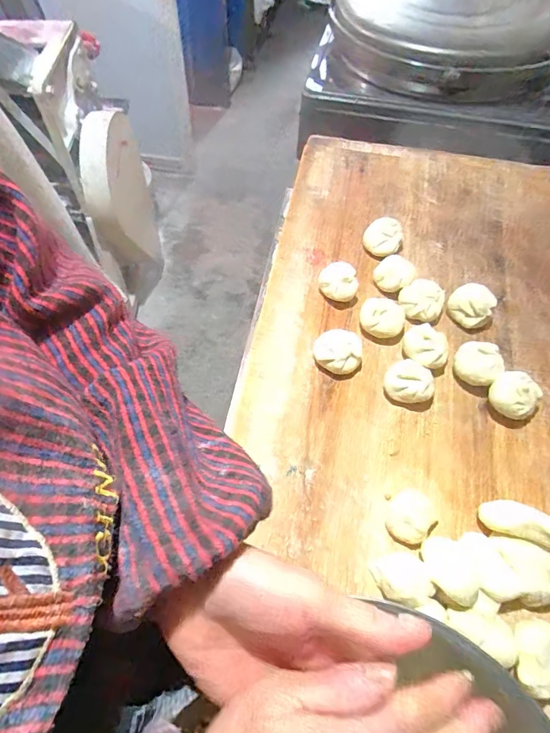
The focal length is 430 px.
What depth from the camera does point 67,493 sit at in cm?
17.5

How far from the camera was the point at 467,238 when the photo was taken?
629 millimetres

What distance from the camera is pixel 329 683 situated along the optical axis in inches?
8.05

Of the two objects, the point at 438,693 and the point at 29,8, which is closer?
the point at 438,693

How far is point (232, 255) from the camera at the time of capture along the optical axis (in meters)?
1.838

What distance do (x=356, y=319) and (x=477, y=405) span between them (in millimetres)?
169

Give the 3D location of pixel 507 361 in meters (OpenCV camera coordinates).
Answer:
(0.277, -0.007, 0.534)

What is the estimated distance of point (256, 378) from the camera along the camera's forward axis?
1.641 ft

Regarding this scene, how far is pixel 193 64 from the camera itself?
2374 mm

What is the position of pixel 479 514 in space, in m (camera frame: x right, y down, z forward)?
(0.193, 0.141, 0.426)

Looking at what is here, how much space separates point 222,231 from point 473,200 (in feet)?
4.601

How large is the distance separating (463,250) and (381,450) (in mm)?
327

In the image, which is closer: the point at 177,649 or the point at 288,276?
the point at 177,649

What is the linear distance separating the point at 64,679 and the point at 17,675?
1.8 centimetres

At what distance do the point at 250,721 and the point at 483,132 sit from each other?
4.184 feet

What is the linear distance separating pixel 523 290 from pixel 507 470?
25.6cm

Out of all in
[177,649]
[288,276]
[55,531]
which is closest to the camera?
[55,531]

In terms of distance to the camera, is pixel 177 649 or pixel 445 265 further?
pixel 445 265

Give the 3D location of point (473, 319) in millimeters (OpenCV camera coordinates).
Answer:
(237, -58, 534)

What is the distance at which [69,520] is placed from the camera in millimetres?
169

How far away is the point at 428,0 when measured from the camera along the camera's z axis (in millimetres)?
1199

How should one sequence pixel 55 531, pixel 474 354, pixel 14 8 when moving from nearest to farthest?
pixel 55 531 → pixel 474 354 → pixel 14 8

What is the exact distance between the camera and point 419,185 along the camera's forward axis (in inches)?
27.16
